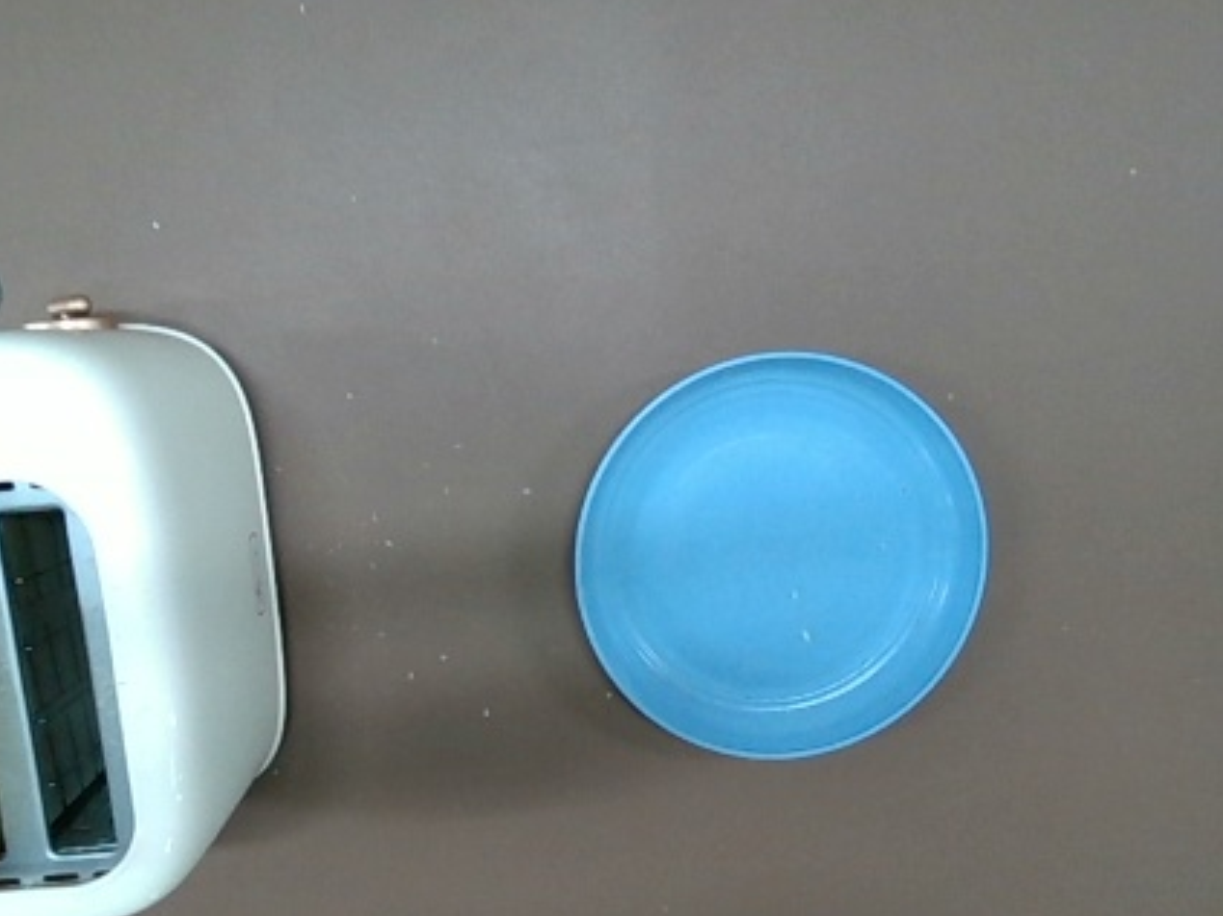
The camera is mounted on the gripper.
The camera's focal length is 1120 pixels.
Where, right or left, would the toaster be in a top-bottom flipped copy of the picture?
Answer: left
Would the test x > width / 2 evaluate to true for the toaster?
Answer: no
